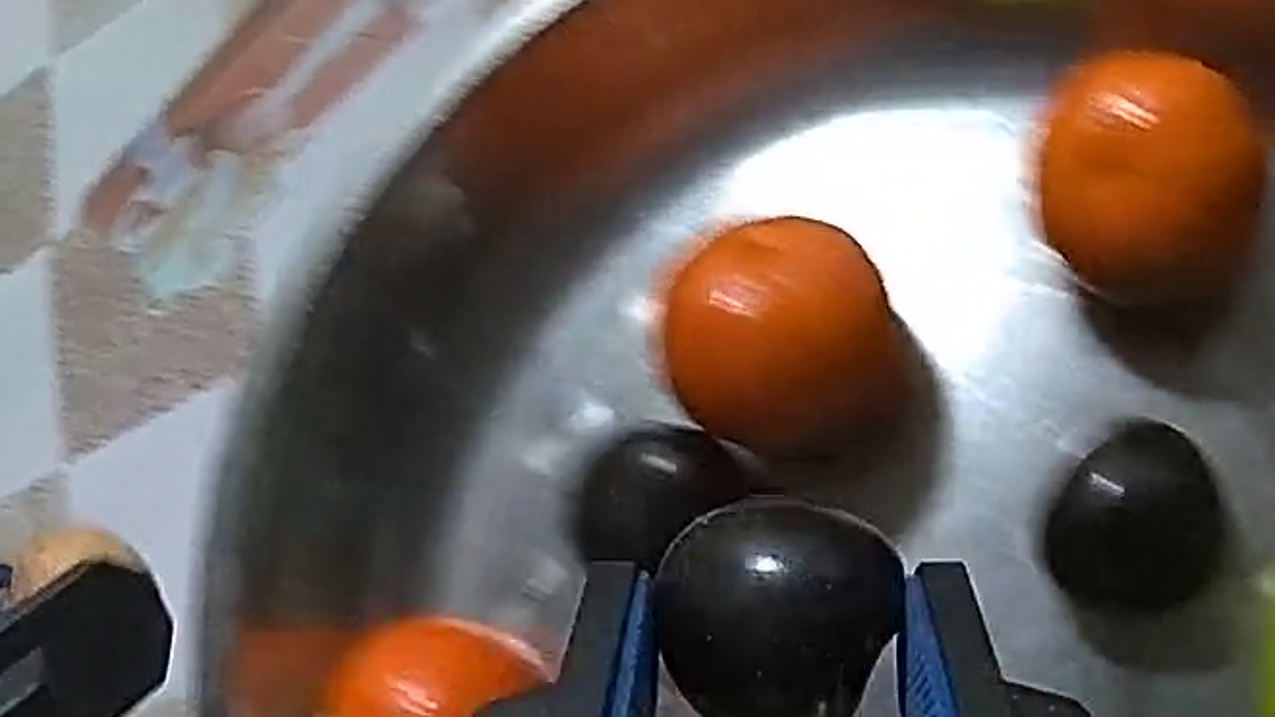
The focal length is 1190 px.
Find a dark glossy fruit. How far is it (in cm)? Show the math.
Position in the image: (773, 602)
Endpoints: (664, 562), (872, 669)
Span in the image = sqrt((872 - 664)**2 + (669 - 562)**2) = 234 px
True span ~ 2.4 cm
Depth = focal length * true span / span in the image = 1190 * 2.4 / 234 = 12.2 cm
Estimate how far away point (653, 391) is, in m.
0.202
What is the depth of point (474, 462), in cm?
20.4
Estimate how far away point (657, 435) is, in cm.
17.5
